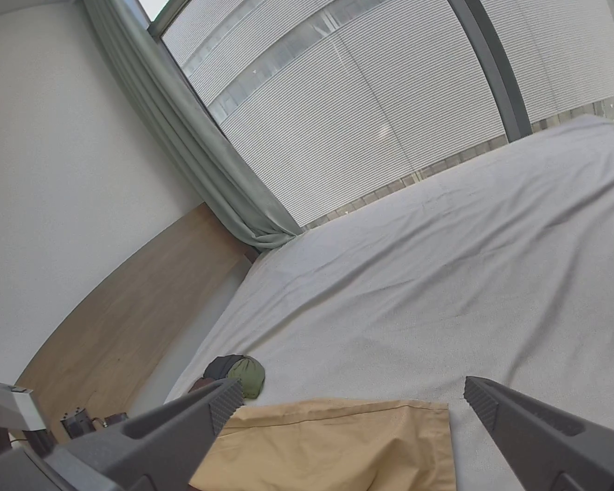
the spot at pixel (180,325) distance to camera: 40.6 inches
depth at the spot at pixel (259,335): 29.2 inches
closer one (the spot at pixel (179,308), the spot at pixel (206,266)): the spot at pixel (179,308)
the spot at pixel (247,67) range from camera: 44.5 inches
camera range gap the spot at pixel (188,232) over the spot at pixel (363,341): 31.3 inches
